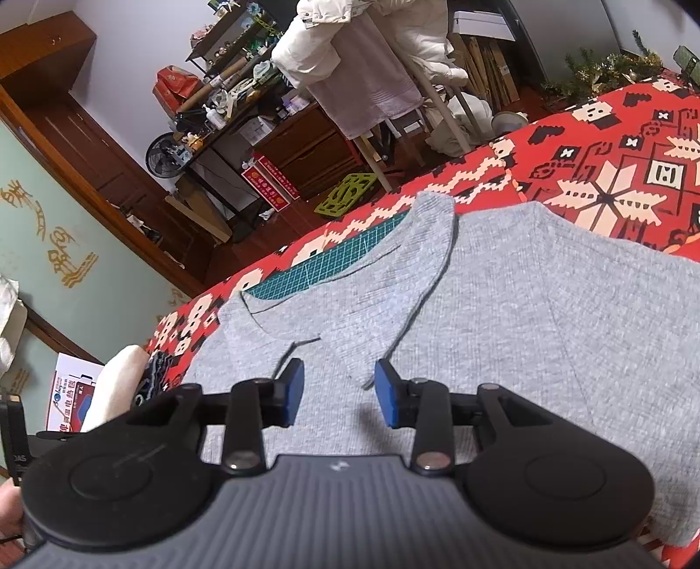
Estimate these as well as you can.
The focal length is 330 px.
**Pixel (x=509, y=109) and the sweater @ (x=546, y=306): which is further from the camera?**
Pixel (x=509, y=109).

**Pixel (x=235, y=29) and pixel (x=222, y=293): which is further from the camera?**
Pixel (x=235, y=29).

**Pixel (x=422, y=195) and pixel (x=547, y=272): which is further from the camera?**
Pixel (x=422, y=195).

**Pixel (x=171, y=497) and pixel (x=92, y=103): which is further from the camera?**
Pixel (x=92, y=103).

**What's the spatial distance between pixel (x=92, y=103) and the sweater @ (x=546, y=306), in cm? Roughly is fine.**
325 cm.

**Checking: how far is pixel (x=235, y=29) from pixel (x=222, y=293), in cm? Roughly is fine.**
195 cm.

